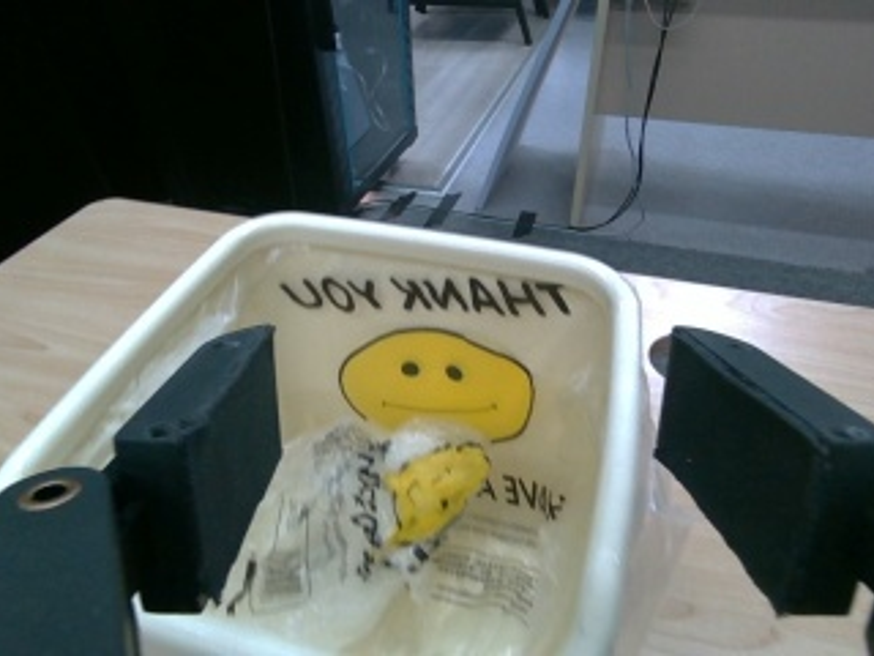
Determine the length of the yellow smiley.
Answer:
roughly 88 millimetres
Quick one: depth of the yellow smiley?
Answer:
roughly 265 millimetres
